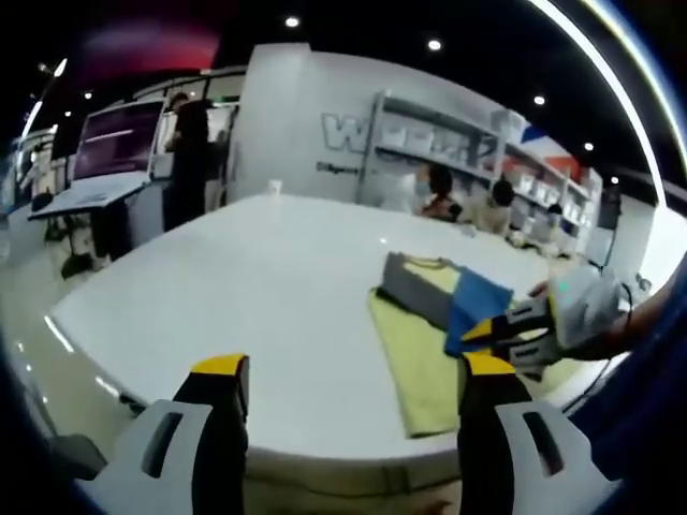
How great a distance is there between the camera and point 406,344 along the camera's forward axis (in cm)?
26.2

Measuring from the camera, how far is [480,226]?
120.1cm

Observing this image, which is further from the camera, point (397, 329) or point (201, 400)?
point (397, 329)

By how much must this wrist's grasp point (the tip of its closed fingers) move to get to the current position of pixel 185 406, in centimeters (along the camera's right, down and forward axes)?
(-5.8, 0.4, -7.0)

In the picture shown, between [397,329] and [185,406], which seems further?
[397,329]

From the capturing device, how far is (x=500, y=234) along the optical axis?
115.4 cm

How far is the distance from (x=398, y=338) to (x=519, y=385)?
214mm

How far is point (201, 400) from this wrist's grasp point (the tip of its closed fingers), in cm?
8.3

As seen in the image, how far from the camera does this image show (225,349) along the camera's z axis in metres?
0.212

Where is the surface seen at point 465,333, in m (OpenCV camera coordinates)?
(0.163, 0.102, 0.278)

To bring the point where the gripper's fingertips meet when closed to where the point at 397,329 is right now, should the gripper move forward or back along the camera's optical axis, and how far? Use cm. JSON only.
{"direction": "forward", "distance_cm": 16.6}

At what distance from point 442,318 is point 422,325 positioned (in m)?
0.035

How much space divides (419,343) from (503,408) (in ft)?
0.722

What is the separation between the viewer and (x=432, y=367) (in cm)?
22.8

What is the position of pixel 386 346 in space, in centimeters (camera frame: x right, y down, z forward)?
(4.6, 10.3, 25.8)

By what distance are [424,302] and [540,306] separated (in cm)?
18.1

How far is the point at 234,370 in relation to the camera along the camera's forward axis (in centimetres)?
8.4

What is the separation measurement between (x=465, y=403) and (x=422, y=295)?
0.276 meters

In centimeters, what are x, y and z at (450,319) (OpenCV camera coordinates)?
(14.7, 8.6, 30.1)

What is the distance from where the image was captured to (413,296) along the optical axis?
34.6cm

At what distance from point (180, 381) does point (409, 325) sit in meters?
0.290

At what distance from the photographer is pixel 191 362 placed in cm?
17.9

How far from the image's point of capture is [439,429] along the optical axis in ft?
0.499
